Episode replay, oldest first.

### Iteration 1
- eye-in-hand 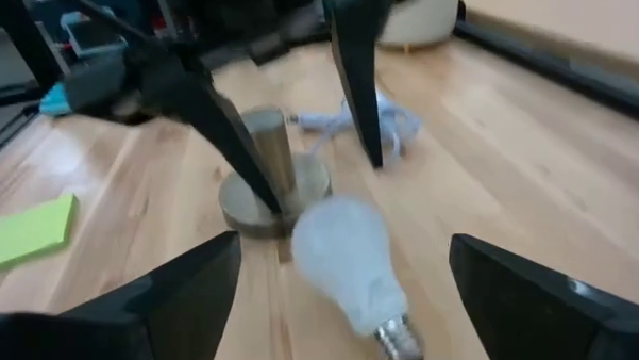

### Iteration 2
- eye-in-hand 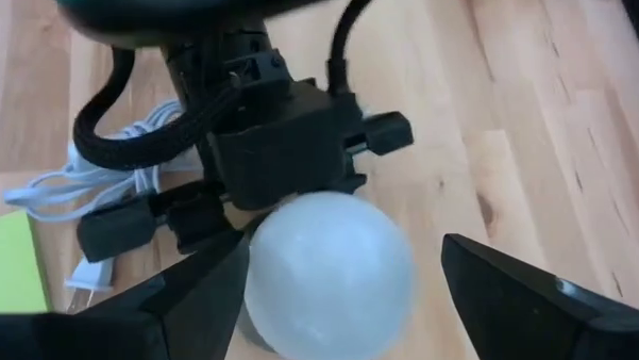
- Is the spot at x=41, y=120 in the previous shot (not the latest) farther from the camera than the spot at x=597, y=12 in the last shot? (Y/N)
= Y
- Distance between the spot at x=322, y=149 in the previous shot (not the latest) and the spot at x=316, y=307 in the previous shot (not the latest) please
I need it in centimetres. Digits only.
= 20.1
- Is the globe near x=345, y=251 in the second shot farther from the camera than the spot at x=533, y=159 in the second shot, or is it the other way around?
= spot at x=533, y=159 in the second shot
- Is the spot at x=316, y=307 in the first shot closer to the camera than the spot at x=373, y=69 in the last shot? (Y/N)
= Y
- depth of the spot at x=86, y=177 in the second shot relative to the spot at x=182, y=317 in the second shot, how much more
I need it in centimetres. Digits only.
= 15.9
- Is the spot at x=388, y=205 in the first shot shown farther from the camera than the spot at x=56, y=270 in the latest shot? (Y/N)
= Y
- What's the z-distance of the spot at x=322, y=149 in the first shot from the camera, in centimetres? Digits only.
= 38.7
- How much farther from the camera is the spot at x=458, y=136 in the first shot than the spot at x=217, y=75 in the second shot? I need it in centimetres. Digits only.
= 22.7
